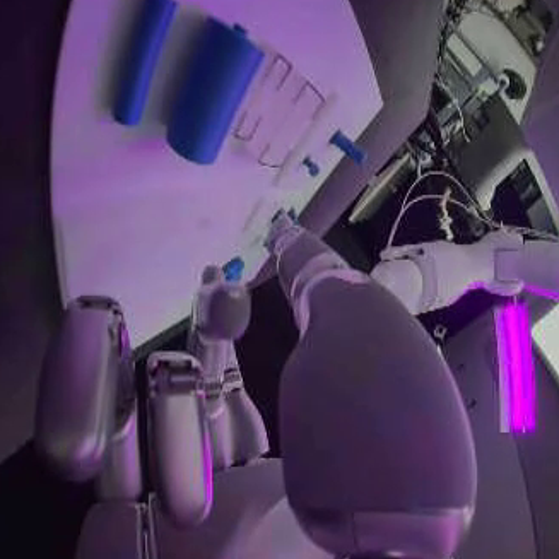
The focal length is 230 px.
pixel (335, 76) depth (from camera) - 20 centimeters.
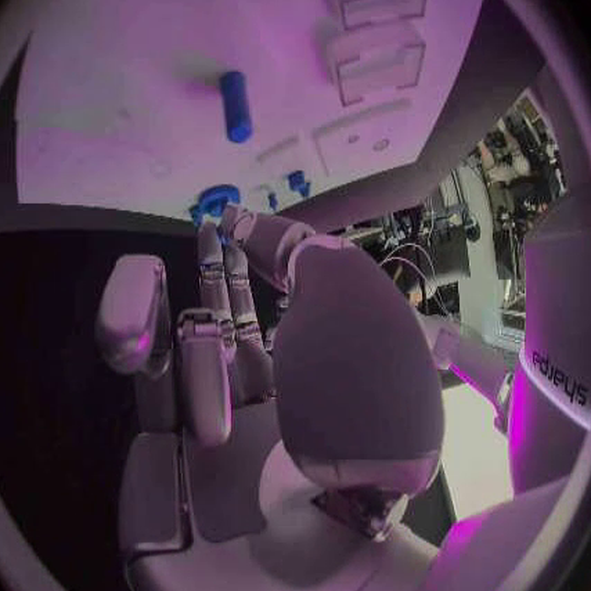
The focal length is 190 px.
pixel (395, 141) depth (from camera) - 21 centimeters.
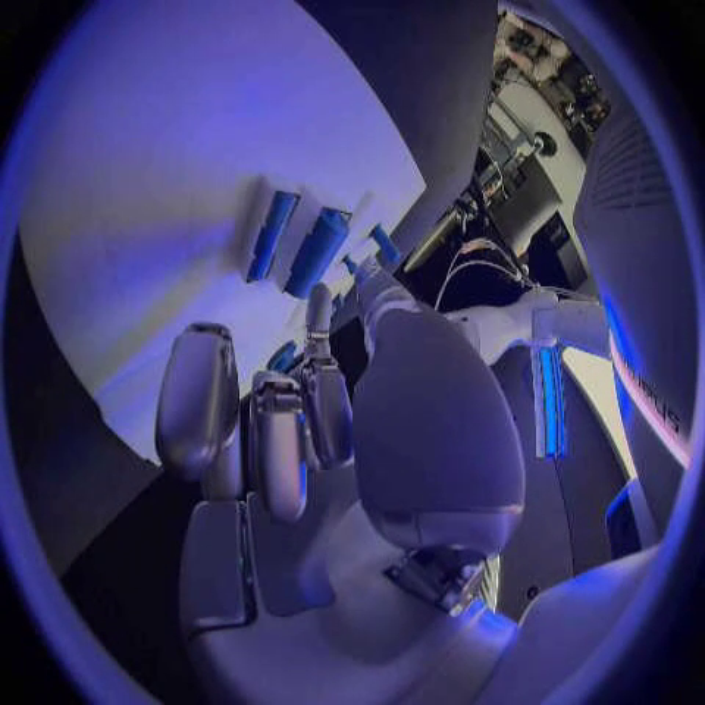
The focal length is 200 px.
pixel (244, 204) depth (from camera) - 9 centimeters.
